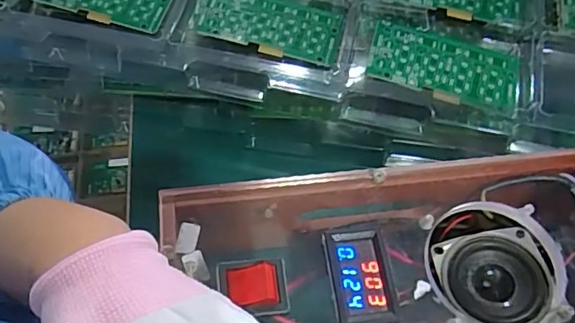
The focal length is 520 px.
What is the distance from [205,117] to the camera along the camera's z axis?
389 millimetres

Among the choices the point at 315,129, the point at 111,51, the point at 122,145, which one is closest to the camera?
the point at 111,51

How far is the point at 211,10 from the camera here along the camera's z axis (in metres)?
0.358

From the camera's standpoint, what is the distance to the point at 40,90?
1.300 ft

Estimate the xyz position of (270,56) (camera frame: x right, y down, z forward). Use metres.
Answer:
(-0.012, -0.071, 0.351)

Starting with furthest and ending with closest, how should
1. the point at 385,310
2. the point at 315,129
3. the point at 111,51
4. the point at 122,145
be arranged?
the point at 122,145 > the point at 315,129 > the point at 111,51 > the point at 385,310

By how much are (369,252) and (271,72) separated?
0.471 ft

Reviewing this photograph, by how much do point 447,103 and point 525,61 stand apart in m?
0.062

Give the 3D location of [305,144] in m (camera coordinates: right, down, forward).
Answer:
(0.013, -0.013, 0.389)

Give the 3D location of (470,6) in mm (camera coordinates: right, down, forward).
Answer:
(126, -108, 374)

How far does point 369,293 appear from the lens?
0.251m

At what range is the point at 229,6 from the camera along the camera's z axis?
36.3cm

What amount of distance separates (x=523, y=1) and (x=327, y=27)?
139 millimetres

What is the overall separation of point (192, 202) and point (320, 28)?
162mm

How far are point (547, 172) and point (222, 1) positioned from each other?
23.2 centimetres

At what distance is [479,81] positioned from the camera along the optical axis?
34.3 cm

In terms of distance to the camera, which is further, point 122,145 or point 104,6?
point 122,145

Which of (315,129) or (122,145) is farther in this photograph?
(122,145)

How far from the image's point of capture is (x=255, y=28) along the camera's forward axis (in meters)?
0.356

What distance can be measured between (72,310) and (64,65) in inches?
9.06

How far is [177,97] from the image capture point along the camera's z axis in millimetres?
393

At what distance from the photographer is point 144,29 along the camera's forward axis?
357 millimetres
